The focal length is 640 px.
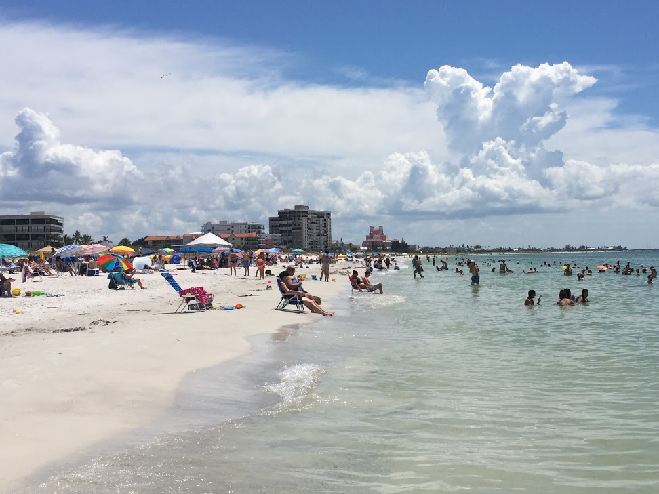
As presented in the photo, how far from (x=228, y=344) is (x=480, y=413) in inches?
286

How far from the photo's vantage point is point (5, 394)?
7884 millimetres

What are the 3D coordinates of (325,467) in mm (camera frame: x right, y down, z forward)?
(-18, 2058, 6010)

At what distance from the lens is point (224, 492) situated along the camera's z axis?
539 cm

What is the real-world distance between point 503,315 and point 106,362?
47.5ft

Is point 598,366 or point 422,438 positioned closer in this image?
point 422,438

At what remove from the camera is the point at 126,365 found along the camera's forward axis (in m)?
10.3

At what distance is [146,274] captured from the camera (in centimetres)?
4386

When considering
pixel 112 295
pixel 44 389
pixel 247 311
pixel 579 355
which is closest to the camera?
pixel 44 389

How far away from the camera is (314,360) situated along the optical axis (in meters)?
12.4

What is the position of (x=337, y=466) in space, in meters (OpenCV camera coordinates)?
(0.10, 2.06, 6.04)

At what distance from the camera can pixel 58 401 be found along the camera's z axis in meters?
7.89

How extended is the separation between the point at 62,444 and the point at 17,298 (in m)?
20.2

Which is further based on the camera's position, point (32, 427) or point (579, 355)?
point (579, 355)

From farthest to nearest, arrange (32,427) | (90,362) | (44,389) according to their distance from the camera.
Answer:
1. (90,362)
2. (44,389)
3. (32,427)

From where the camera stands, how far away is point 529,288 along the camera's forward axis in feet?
122

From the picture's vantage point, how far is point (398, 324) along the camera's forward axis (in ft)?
62.1

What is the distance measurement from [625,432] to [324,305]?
19.2 metres

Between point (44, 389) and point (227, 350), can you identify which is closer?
point (44, 389)

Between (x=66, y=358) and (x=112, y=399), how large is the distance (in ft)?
7.53

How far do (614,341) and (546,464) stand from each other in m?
9.41

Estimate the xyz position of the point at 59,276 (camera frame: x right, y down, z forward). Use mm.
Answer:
(-17296, 1889, 43624)

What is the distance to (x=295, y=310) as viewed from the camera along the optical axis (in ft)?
72.5
